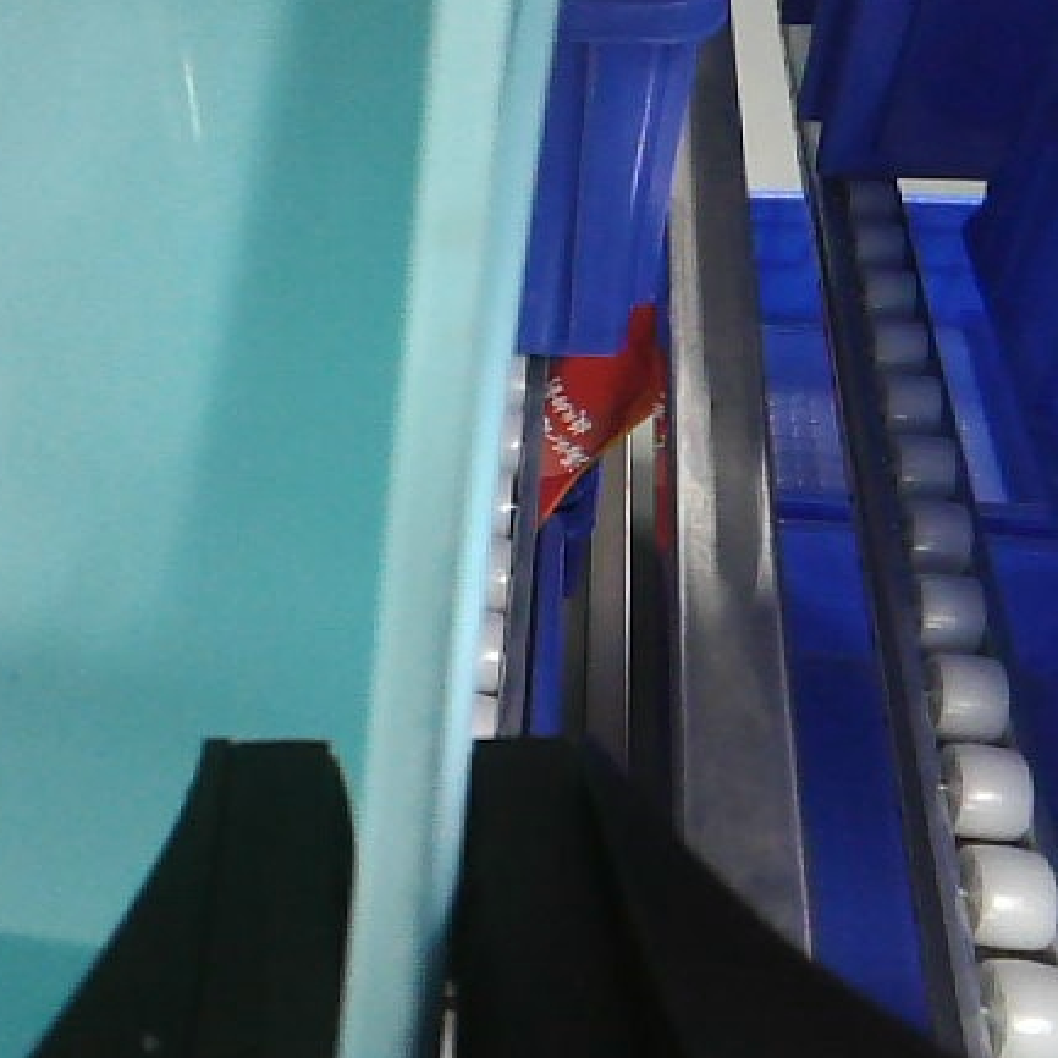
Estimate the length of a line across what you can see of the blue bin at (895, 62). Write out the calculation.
True span ≈ 10.6 cm
Edges: (809, 62), (1042, 62)
Span in pixels = 1042 - 809 = 233 px
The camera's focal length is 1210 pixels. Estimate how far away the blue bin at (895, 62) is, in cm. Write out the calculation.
Depth = focal length * true span / span in pixels = 1210 * 10.6 / 233 = 55.0 cm
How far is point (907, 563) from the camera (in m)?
0.481
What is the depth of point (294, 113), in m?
0.248
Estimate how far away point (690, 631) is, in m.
0.413
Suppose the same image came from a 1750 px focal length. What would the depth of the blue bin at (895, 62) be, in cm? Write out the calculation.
Depth = focal length * true span / span in pixels = 1750 * 10.6 / 233 = 79.6 cm
